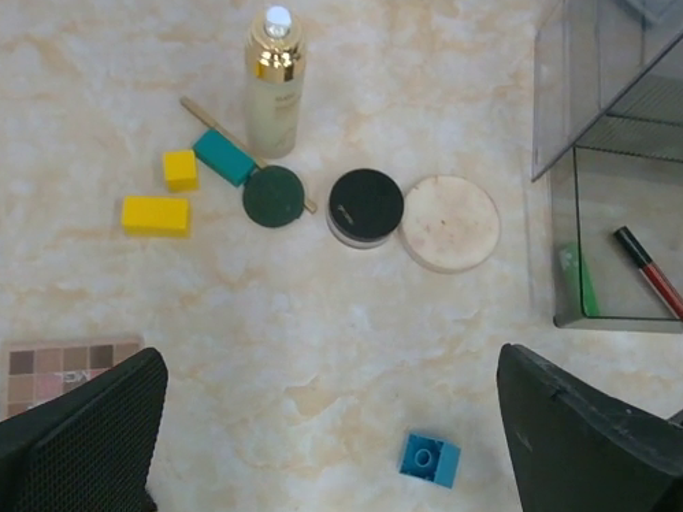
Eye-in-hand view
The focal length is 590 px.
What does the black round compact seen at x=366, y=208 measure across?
The span of the black round compact seen at x=366, y=208 from edge to edge is 6.8 cm.
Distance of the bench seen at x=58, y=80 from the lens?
The depth of the bench seen at x=58, y=80 is 51.1 cm.
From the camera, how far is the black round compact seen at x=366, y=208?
The black round compact seen at x=366, y=208 has a depth from the camera of 48.2 cm.
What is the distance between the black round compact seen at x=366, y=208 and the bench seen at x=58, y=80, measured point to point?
Between the black round compact seen at x=366, y=208 and the bench seen at x=58, y=80, the distance is 29.2 cm.
